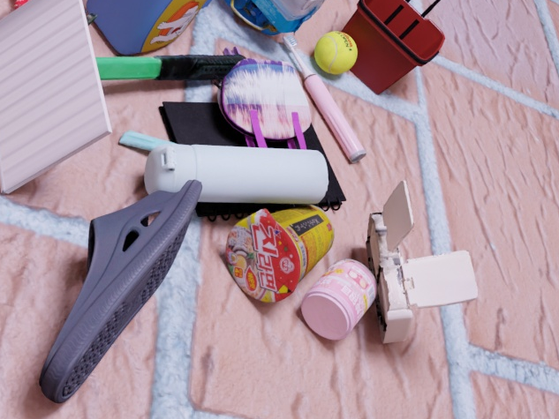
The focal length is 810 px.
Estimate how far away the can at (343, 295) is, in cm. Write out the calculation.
Opposite edges: (364, 264), (313, 332)
True size across the view ≈ 9.9 cm
Size in pixels = sqrt((364 - 313)^2 + (332 - 264)^2) = 85 px
Depth = focal length * true size / size in pixels = 810 * 9.9 / 85 = 94.3 cm
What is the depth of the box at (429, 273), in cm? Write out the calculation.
Opposite edges: (404, 181), (386, 343)
True size across the view ≈ 19.5 cm
Size in pixels = sqrt((404 - 386)^2 + (343 - 181)^2) = 163 px
Depth = focal length * true size / size in pixels = 810 * 19.5 / 163 = 96.9 cm
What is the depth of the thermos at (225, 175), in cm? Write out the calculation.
Opposite edges: (143, 172), (329, 179)
True size across the view ≈ 21.5 cm
Size in pixels = sqrt((329 - 143)^2 + (179 - 172)^2) = 186 px
Depth = focal length * true size / size in pixels = 810 * 21.5 / 186 = 93.6 cm
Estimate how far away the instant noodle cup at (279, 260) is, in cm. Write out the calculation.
Opposite edges: (225, 244), (332, 244)
True size across the view ≈ 12.5 cm
Size in pixels = 332 - 225 = 107 px
Depth = focal length * true size / size in pixels = 810 * 12.5 / 107 = 94.6 cm
